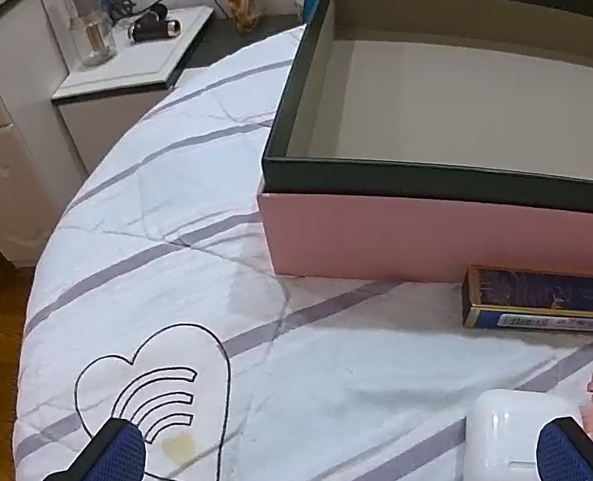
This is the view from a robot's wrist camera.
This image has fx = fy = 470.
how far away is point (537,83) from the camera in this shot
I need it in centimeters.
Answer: Around 28.0 centimeters
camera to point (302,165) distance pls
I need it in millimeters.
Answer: Around 156 millimeters
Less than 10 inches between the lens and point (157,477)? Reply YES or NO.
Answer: YES
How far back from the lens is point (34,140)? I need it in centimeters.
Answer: Around 90.3 centimeters
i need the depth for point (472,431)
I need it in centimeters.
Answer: Around 13.3 centimeters
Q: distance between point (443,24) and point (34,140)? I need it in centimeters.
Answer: Around 89.8 centimeters
